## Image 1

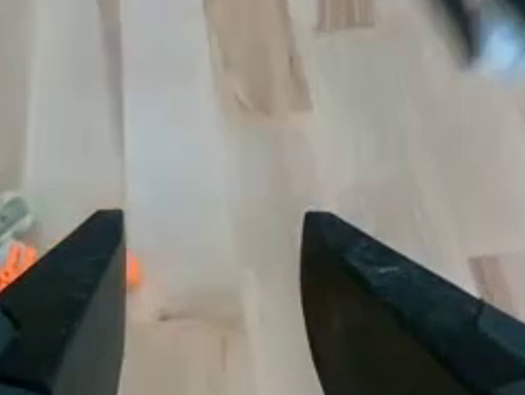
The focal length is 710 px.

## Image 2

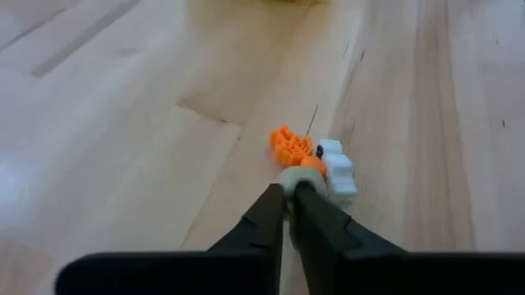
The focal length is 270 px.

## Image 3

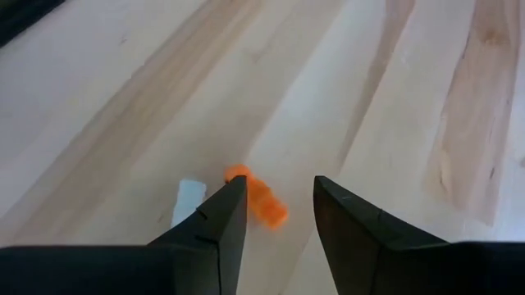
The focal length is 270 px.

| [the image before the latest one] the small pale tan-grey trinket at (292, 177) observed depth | 10.6 cm |
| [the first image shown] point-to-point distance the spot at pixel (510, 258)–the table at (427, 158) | 5.3 cm |
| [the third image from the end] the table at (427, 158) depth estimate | 31.4 cm |
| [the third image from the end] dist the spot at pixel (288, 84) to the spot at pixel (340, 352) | 25.3 cm |
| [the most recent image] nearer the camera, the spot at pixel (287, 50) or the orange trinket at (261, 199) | the orange trinket at (261, 199) |
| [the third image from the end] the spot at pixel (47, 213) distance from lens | 29.6 cm |
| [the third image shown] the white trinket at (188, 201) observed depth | 11.1 cm |
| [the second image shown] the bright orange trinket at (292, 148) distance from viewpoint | 13.1 cm |
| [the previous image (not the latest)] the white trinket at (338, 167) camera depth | 11.7 cm |
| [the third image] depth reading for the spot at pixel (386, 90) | 16.7 cm |
